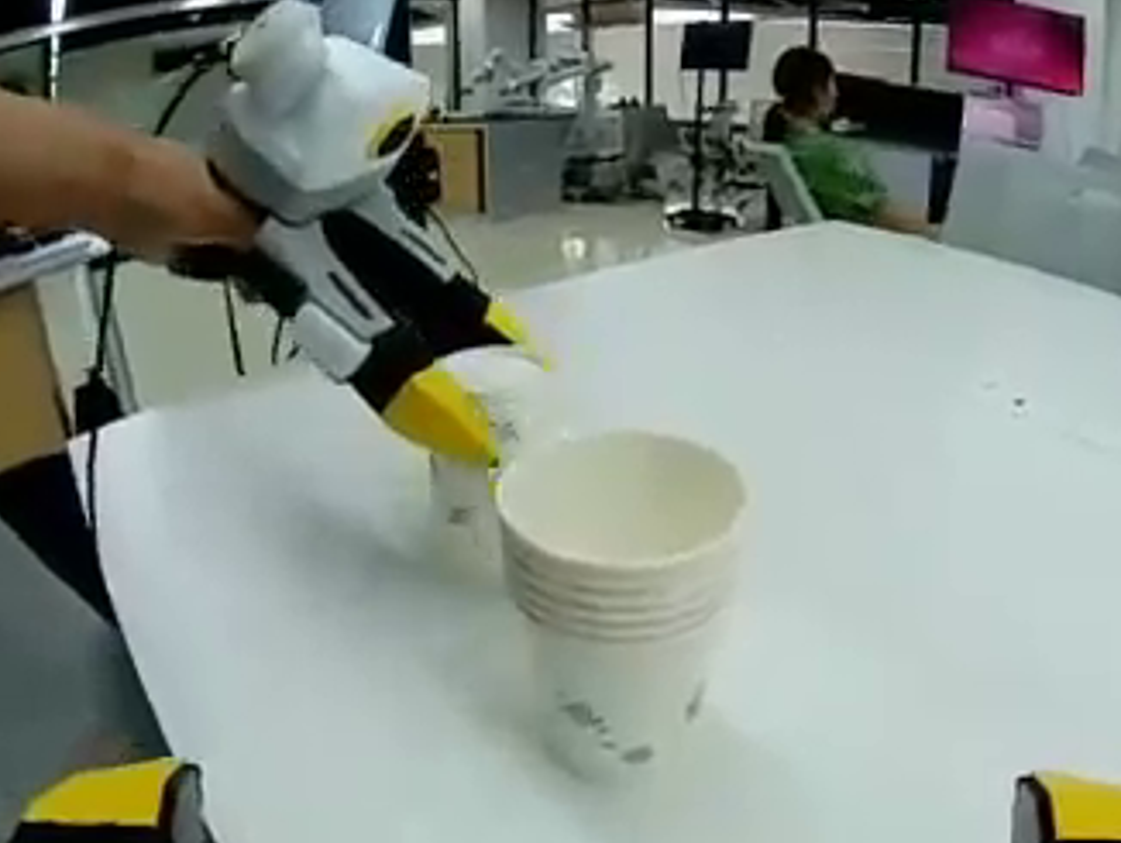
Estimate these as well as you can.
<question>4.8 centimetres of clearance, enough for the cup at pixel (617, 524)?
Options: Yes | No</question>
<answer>No</answer>
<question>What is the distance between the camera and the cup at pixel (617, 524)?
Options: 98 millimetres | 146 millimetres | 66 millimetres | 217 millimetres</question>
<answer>217 millimetres</answer>
